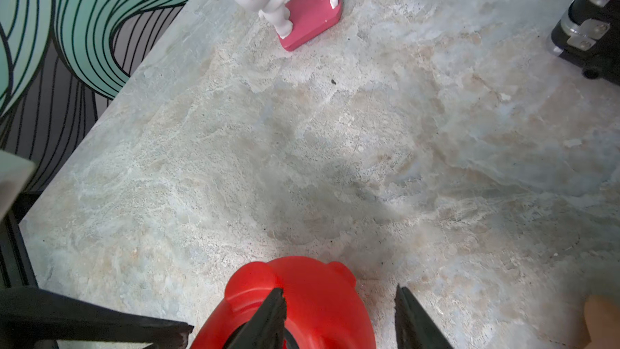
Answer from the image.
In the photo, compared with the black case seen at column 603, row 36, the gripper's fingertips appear lower.
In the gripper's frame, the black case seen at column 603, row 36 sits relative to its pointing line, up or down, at 4 in up.
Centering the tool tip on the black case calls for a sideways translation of 7 in to the right.
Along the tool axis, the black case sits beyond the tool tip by 4 in.
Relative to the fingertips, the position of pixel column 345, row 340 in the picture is lower.
